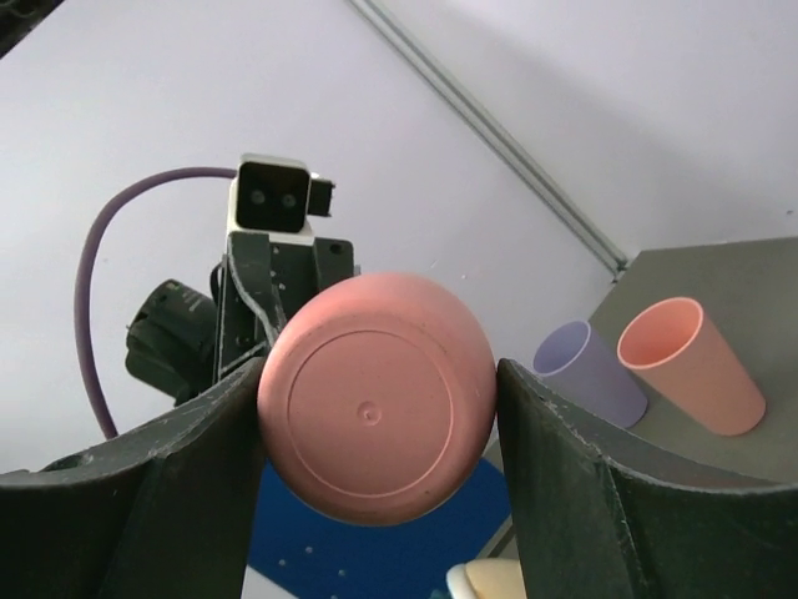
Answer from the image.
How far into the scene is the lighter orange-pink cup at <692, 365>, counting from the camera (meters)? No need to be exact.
0.45 meters
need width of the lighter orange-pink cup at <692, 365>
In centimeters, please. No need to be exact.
8 centimeters
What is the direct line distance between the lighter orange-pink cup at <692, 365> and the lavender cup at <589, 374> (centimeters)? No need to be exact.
12 centimeters
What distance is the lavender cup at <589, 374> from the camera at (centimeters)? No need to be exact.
55 centimeters
